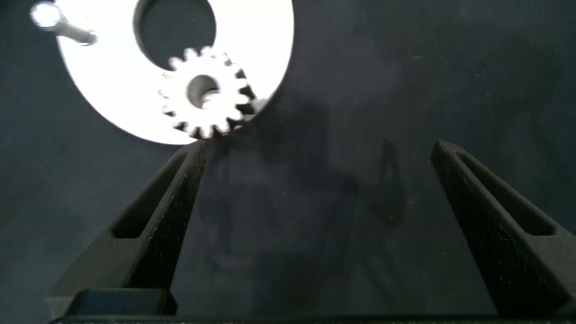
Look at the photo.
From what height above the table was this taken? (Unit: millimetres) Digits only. 186
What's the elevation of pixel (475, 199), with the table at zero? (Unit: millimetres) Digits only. 94
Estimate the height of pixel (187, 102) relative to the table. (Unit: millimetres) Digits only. 35
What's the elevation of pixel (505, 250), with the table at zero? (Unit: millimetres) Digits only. 110
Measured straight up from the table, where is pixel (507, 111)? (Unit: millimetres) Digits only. 0
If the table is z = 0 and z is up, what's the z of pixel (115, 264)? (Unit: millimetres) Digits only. 122
